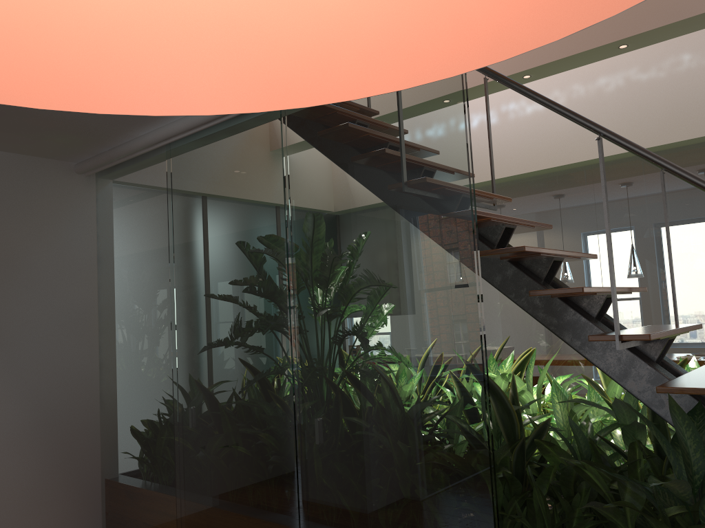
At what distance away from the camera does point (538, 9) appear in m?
0.24

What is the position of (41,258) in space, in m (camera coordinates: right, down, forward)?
(-1.84, -0.03, 3.61)

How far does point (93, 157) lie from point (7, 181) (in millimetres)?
489

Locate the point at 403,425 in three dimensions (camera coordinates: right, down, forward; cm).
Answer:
(19, 59, 225)

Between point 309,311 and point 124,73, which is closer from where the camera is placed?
point 124,73

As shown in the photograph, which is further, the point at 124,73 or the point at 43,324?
the point at 43,324

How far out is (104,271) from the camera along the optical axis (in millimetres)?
3803

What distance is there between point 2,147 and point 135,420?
1716 mm

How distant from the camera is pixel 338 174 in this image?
2.50 metres

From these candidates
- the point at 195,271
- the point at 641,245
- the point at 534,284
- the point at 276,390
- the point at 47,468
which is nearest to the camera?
the point at 534,284

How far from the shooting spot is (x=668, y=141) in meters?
3.83

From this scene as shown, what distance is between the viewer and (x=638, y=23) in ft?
10.6

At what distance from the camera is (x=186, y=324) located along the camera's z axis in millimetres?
3154

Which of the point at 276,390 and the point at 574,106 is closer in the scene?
the point at 276,390

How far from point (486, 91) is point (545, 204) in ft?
5.07

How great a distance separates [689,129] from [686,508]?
269 centimetres

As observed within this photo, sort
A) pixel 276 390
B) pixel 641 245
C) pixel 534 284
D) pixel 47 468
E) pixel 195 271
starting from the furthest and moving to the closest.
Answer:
1. pixel 641 245
2. pixel 47 468
3. pixel 195 271
4. pixel 276 390
5. pixel 534 284

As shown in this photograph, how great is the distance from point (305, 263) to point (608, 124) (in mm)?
2580

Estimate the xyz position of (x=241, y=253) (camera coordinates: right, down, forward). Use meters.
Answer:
(-0.52, -0.05, 2.88)

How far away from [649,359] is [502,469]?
70 centimetres

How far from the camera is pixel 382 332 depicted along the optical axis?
2.33 metres

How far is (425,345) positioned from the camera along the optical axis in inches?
86.5

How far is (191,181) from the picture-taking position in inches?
125
